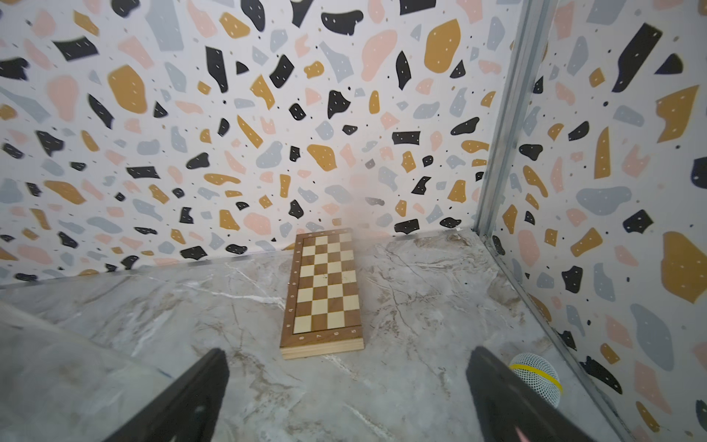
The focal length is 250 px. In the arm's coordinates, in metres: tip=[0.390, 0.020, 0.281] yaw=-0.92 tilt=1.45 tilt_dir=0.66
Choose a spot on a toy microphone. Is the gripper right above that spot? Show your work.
Toy microphone: pixel (535, 377)
Going straight down, the gripper lands: below the image
Gap right in the image ≈ 0.185 m
Gap up in the image ≈ 0.088 m
Image right, in the arm's axes = (cos(yaw), sin(yaw)) = (cos(-0.92), sin(-0.92)) = (0.606, -0.796)
Image up, in the arm's axes = (-sin(yaw), cos(yaw)) = (0.796, 0.606)
Move = gap right × image right + gap up × image up = 0.185 × (0.606, -0.796) + 0.088 × (0.796, 0.606) = (0.182, -0.094) m
Goal = tip + move = (0.390, 0.020) + (0.182, -0.094) = (0.572, -0.074) m
Distance to move = √(0.182² + (-0.094)²) = 0.205 m
Lined up (within 0.02 m)? 0.205 ≥ 0.02, so no
